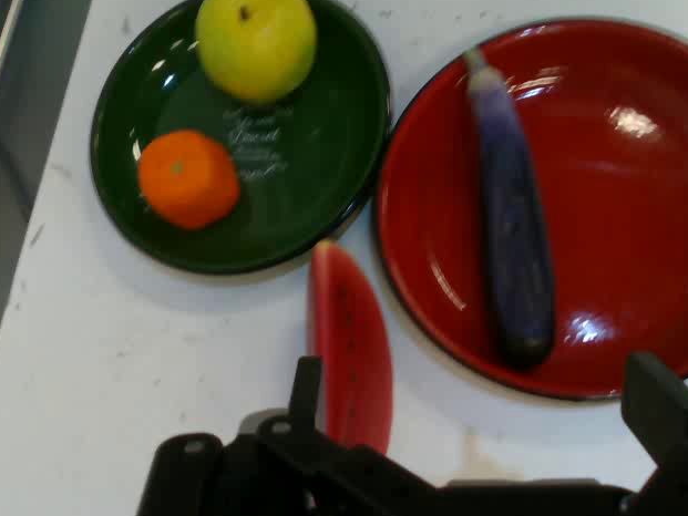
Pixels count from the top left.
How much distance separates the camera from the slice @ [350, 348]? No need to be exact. About 0.39 m from the camera.
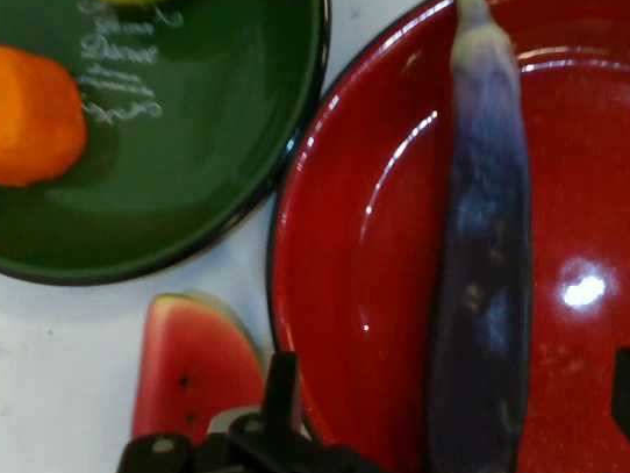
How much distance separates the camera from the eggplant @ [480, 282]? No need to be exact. About 0.27 m from the camera.
